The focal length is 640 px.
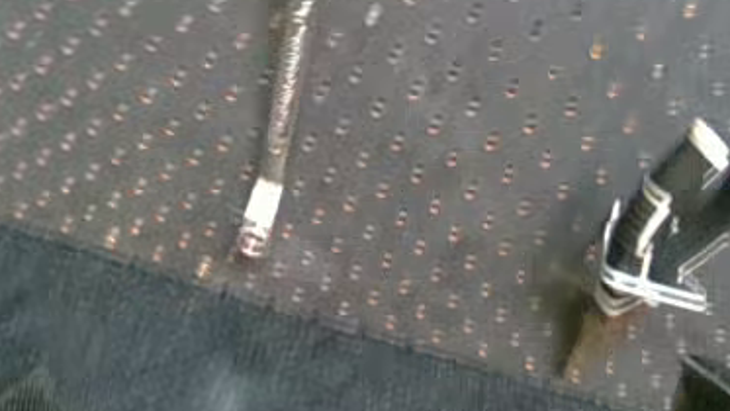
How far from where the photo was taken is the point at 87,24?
0.906 ft

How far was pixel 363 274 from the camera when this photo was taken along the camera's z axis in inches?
13.03

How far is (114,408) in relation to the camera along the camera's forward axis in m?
0.282

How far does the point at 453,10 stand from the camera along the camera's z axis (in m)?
0.252

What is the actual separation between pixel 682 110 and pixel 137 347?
0.267m

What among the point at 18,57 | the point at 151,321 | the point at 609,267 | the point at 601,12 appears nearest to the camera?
the point at 601,12

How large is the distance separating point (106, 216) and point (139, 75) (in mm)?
87

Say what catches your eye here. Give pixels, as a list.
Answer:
- black-and-white clip [691,206]

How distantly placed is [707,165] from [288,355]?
211 mm

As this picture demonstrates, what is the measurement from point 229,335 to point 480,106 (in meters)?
0.171

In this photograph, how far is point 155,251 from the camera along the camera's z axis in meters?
0.341

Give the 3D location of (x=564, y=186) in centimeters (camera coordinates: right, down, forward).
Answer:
(9.0, -0.9, 28.8)

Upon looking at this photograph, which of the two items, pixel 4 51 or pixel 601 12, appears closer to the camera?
pixel 601 12

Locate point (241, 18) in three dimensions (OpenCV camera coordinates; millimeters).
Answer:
(-53, -80, 265)

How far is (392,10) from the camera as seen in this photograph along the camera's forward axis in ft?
0.838

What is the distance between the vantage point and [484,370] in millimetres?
352

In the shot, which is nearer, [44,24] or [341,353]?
[44,24]

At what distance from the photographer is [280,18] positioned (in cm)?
26.3
